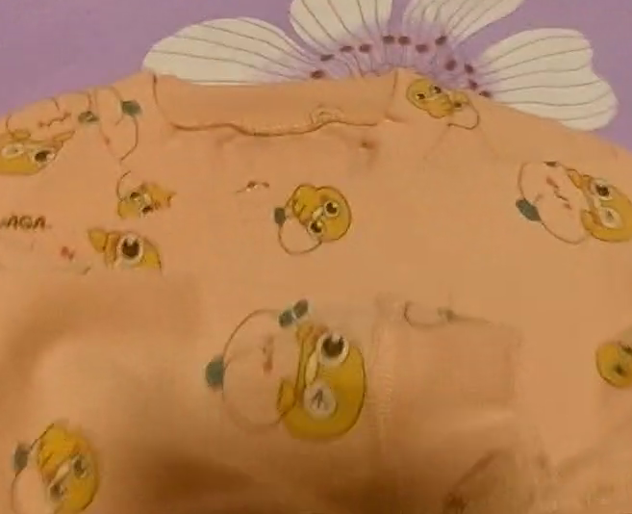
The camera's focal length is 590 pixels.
What depth would a depth sensor at the camera report for the spot at (563,137) in centimetres? Tell me briefly.
Answer: 23.9 cm, roughly.
How far away does the spot at (331,390) sit from the point where this was shot in centimetres? Answer in a sentence.
Answer: The camera is 16.3 cm from the spot at (331,390).
What depth would a depth sensor at the camera report for the spot at (174,131) in centimetres? Answer in a sentence.
Answer: Its depth is about 23.2 cm.
What's the depth to the spot at (45,172) in centimetres? Answer in a sentence.
Answer: Its depth is about 21.9 cm.
Roughly how far is the spot at (175,263) from the spot at (563,137) in the actual scene in centimetres? Tell me briefly.
Answer: 16.6 cm
